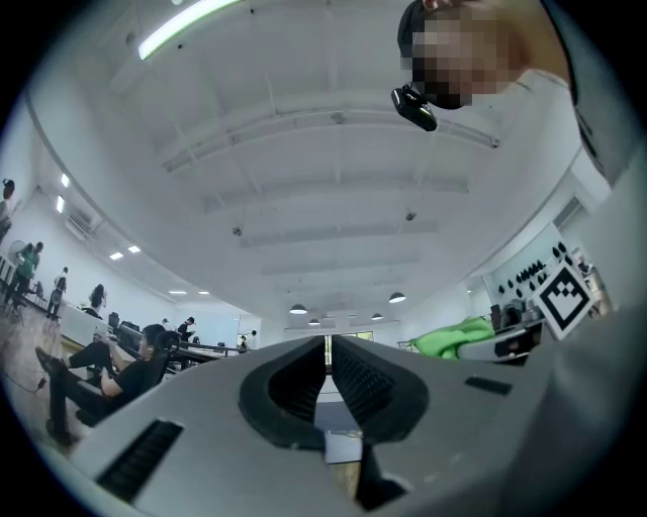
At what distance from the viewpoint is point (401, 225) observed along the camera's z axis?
3.40m

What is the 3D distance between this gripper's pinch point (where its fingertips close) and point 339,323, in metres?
6.83

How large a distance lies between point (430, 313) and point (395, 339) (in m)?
2.06

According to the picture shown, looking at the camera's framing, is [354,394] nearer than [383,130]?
Yes

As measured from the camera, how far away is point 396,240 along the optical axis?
3.82 meters

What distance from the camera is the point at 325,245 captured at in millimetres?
3905

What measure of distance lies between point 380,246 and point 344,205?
1.72 metres

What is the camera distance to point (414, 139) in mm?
1733

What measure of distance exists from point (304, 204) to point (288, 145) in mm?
1159

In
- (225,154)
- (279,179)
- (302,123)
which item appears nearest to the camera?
(302,123)

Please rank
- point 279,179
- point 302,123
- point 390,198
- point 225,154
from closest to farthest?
point 302,123, point 225,154, point 279,179, point 390,198

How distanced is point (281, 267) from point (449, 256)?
206.34 inches

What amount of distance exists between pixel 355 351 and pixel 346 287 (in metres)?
5.57

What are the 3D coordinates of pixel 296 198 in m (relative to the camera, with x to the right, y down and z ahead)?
(-0.536, -1.144, 2.739)

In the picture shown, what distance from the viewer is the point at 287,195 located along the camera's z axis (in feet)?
8.49

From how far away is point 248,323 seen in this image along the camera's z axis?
4.96 meters

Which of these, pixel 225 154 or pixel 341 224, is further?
pixel 341 224

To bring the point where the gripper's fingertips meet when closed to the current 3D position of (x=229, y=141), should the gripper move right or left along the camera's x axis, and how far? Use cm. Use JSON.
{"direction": "left", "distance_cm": 132.5}

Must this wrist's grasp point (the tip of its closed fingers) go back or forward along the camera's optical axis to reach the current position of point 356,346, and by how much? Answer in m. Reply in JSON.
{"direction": "back", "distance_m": 0.028}

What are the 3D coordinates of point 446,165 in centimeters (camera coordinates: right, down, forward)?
(218.3, -169.5, 205.6)

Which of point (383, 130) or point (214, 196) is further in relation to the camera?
point (214, 196)

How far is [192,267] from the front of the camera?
8.565ft

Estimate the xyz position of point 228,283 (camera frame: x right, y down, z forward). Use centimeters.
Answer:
(-258.9, 66.2, 368.8)

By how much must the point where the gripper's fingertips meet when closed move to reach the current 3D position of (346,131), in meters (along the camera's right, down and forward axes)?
(0.280, -1.795, 1.607)

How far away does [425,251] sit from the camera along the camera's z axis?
4.22 m

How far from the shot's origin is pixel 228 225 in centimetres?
313.0

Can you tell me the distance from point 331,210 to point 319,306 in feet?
14.53
